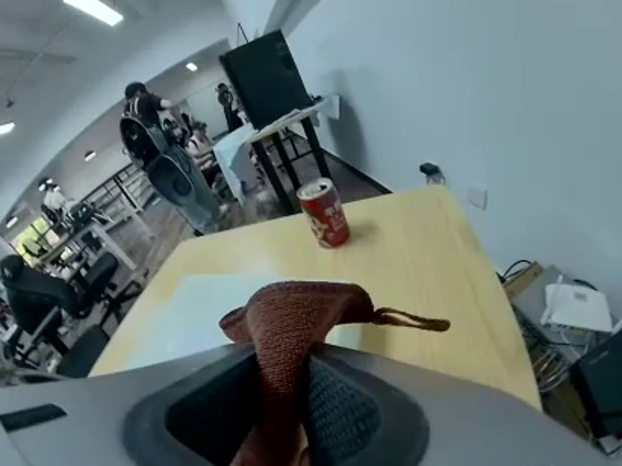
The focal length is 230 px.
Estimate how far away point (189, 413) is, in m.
0.056
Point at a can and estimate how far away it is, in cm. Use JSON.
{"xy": [320, 198], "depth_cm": 28.6}
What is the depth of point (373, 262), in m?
0.274
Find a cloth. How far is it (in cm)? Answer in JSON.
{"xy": [286, 318], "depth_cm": 9.2}
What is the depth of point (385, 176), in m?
1.464
